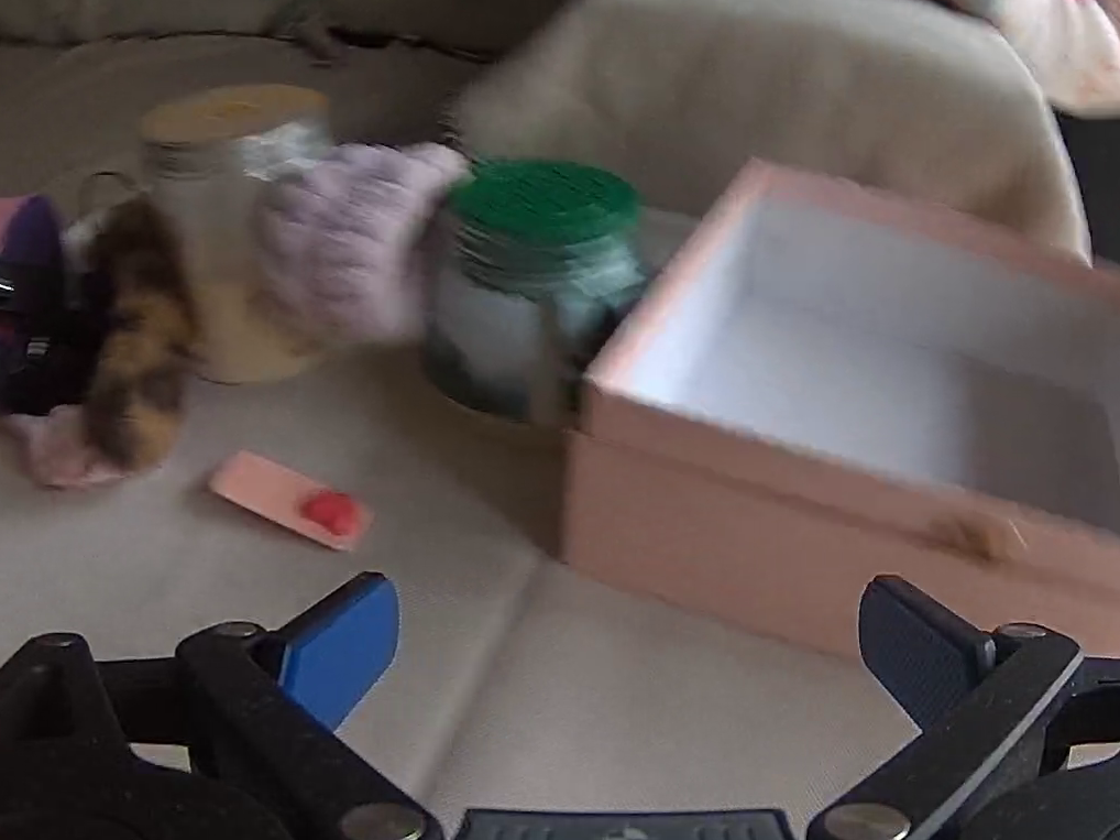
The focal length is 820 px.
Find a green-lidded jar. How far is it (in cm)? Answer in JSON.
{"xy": [536, 275], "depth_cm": 25.8}
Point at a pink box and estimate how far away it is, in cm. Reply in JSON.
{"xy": [854, 384], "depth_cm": 34.4}
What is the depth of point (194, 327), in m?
0.291
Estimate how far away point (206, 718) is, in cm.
7.4
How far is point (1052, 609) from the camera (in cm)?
19.4
